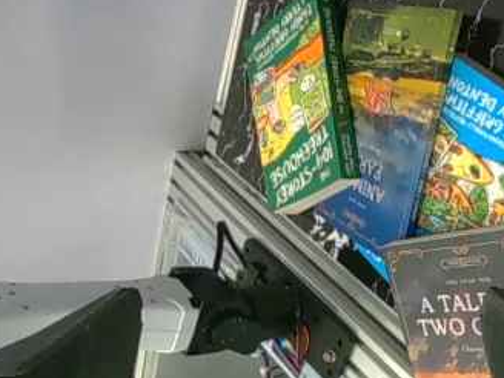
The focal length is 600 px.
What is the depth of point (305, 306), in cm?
65.6
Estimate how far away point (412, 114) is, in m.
0.49
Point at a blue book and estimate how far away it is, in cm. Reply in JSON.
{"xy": [503, 160], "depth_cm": 43.8}
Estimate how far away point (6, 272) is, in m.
0.79
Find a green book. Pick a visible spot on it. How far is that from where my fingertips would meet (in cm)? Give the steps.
Where the fingertips would meet: pixel (309, 300), depth ~ 14.9 cm
Green book: pixel (295, 62), depth ~ 59.9 cm
Forward = object depth - fingertip depth = 59.9 - 14.9 = 45.0 cm
Right of the fingertips ~ -1.9 cm
Down from the fingertips ~ -17.8 cm
Distance = sqrt(forward**2 + right**2 + down**2) = sqrt(45.0**2 + (-1.9)**2 + (-17.8)**2) = 48.4 cm
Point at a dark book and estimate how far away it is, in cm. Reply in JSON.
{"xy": [444, 275], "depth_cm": 45.9}
